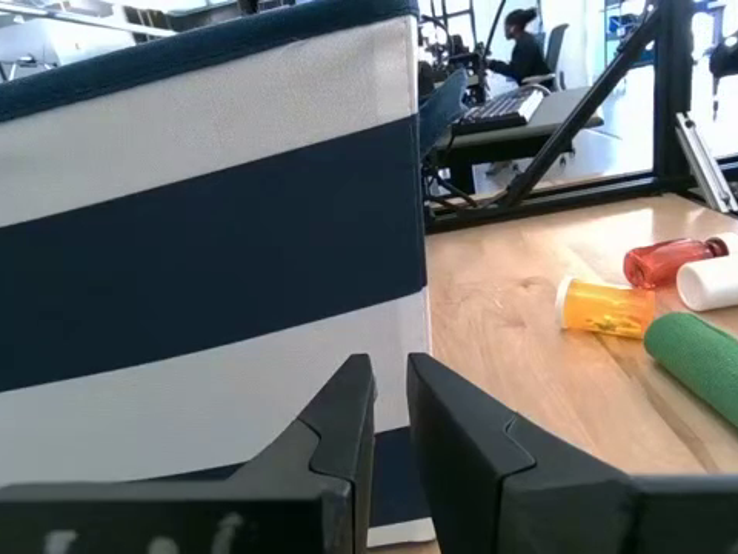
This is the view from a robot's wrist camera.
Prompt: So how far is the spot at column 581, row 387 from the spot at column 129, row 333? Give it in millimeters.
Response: ~310 millimeters

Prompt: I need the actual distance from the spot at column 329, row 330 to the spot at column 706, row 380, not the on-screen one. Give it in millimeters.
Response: ~259 millimeters

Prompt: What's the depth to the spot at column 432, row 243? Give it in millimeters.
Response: ~707 millimeters

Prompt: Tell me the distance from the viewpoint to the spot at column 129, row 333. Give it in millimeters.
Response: ~177 millimeters

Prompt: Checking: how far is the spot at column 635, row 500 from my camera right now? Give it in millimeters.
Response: ~37 millimeters

